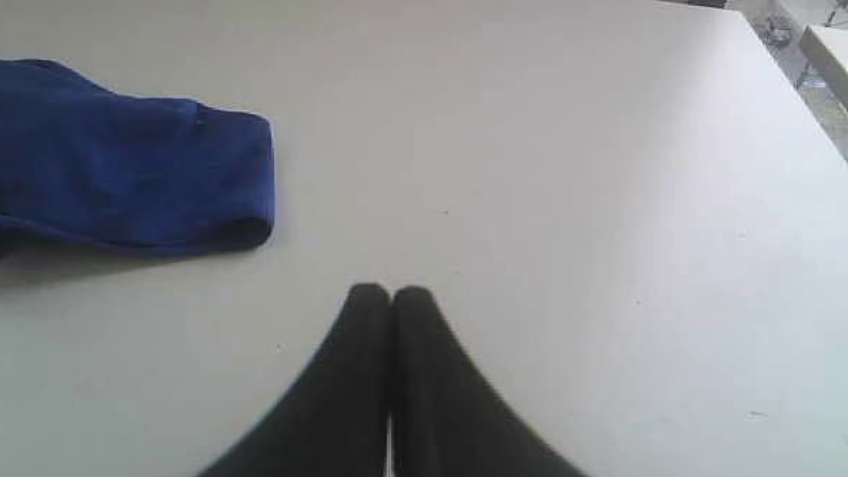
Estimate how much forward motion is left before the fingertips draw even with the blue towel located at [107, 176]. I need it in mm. 261mm
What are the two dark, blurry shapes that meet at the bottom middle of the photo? The gripper's fingers
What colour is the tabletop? White or off-white
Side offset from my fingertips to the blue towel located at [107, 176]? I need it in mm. left: 151mm
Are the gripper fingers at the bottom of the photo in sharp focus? No, the gripper fingers look blurry.
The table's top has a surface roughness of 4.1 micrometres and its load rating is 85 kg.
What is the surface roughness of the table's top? The table's top has a surface roughness of 4.1 micrometres.
